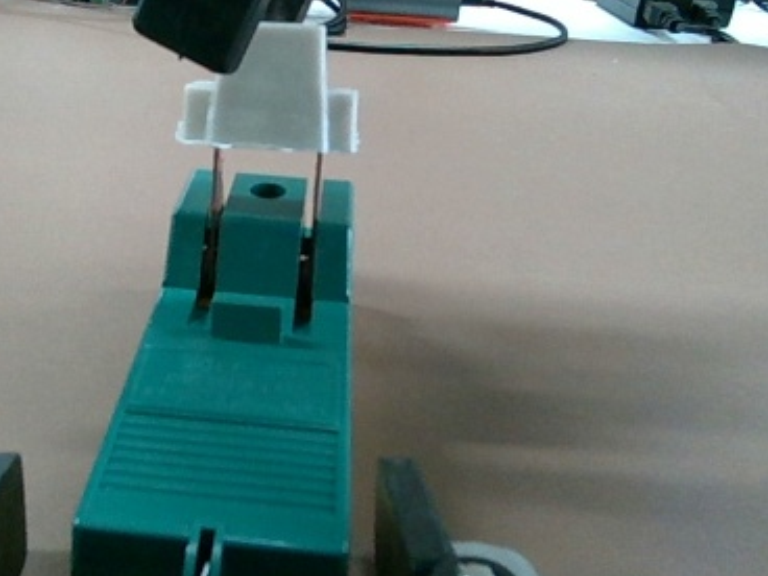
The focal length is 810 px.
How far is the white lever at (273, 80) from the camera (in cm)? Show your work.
Physical size ≈ 2.8 cm
Endpoints: (266, 149), (280, 24)
Size in the image = √((280 − 266)² + (149 − 24)²) = 126 px
Distance from the camera = focal length × physical size / size in the image = 810 × 2.8 / 126 = 18.0 cm
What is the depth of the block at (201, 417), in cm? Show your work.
Physical size ≈ 4.3 cm
Endpoints: (114, 410), (352, 429)
Size in the image = √((352 − 114)² + (429 − 410)²) = 239 px
Distance from the camera = focal length × physical size / size in the image = 810 × 4.3 / 239 = 14.6 cm
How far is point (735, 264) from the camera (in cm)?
27.4
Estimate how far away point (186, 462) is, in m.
0.137
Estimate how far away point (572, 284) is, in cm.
25.7
